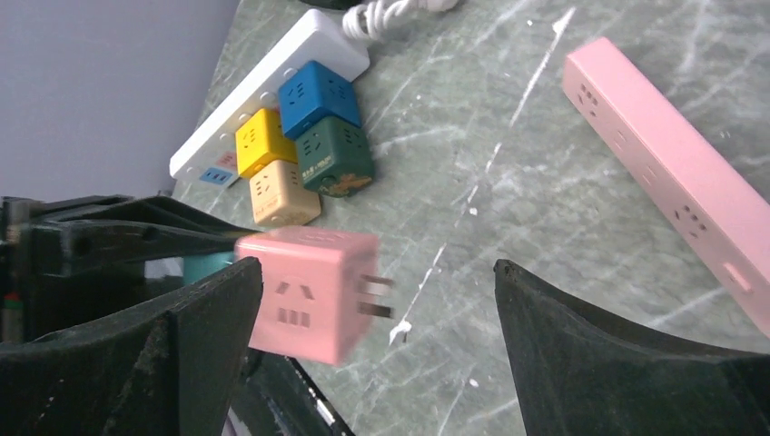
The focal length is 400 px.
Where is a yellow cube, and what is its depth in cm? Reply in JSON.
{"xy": [263, 145], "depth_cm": 41.8}
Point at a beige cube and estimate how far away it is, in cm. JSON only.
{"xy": [284, 204], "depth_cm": 40.5}
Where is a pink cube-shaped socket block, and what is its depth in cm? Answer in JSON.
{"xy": [319, 308], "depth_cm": 19.2}
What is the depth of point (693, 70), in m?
0.255
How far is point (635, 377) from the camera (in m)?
0.062
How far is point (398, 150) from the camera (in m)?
0.394
